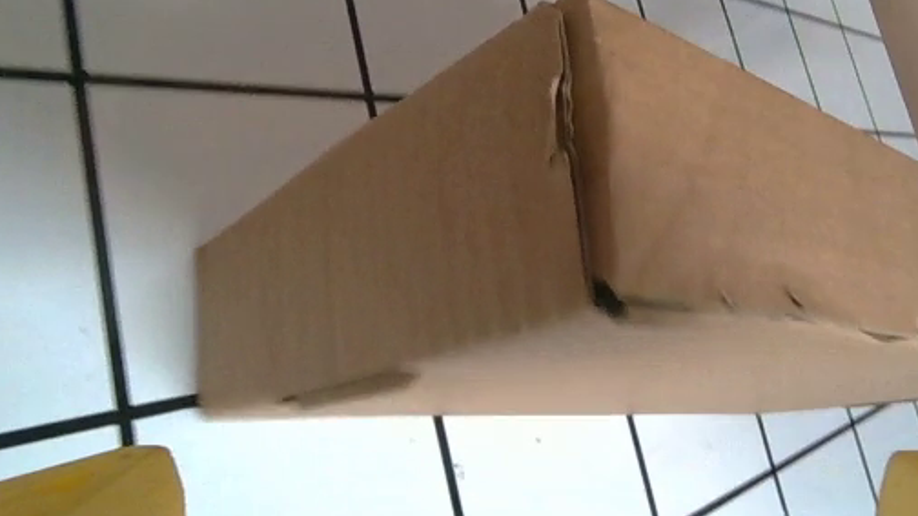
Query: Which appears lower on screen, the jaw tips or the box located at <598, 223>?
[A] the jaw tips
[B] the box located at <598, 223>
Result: A
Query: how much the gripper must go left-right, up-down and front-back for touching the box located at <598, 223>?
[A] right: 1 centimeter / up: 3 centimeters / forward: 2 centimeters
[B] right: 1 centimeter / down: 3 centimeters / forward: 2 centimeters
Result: A
